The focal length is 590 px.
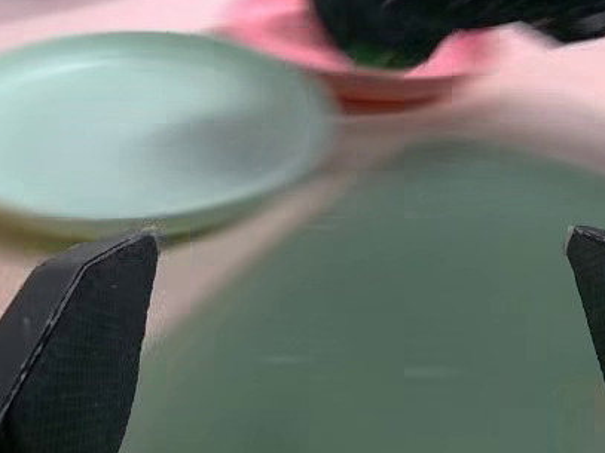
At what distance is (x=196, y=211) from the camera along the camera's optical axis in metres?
0.23

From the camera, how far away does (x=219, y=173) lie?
279 mm

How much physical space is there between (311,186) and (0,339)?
0.730 feet

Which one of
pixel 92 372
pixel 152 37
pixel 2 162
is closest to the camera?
pixel 92 372

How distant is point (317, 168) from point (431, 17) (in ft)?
0.37

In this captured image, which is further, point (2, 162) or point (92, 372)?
point (2, 162)

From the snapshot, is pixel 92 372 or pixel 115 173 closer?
pixel 92 372

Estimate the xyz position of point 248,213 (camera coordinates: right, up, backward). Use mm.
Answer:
(-24, 6, -263)

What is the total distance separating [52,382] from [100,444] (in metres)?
0.02

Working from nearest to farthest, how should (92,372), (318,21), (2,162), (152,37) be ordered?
(92,372)
(318,21)
(2,162)
(152,37)

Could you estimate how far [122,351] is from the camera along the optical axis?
0.09 metres

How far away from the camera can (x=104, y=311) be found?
7.9 centimetres

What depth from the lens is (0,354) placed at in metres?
0.06

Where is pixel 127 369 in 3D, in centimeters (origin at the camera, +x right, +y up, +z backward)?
(-2.6, -2.1, -8.7)

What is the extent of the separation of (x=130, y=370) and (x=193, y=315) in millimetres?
123

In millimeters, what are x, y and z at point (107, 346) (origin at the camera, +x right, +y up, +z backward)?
(-26, -16, -80)

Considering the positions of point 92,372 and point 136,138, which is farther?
point 136,138

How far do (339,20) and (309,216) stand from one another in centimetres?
8.7

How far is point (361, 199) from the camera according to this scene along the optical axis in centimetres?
27.4

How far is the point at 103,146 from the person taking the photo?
0.950ft

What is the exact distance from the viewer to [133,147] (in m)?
0.29

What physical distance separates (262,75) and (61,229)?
0.16 metres

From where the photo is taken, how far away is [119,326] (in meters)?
0.09
